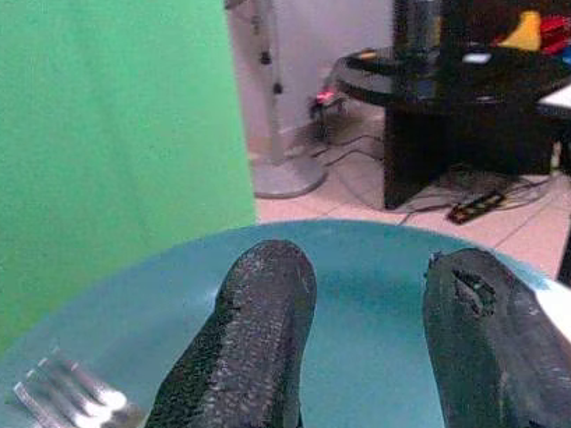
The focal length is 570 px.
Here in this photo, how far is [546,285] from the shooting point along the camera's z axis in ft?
0.638

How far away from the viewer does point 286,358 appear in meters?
0.069

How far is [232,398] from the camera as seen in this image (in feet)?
0.205

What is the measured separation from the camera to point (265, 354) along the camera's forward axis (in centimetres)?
6.8

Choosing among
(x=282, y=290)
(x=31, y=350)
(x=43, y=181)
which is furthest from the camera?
(x=43, y=181)

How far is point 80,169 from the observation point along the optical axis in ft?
1.002

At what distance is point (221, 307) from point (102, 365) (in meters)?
0.177

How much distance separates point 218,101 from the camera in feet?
1.151

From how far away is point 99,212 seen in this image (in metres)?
0.320

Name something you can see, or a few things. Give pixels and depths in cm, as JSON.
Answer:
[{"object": "tines", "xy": [71, 404], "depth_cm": 21.1}]

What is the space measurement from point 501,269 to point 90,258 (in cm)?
27.9

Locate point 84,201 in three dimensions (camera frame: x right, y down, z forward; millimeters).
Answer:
(-107, -6, 312)

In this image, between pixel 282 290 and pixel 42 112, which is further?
pixel 42 112

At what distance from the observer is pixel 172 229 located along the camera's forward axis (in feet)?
1.165

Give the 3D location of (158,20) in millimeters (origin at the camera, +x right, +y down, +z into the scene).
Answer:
(-67, -103, 311)

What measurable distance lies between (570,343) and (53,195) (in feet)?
0.916

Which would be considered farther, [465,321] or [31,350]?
[31,350]
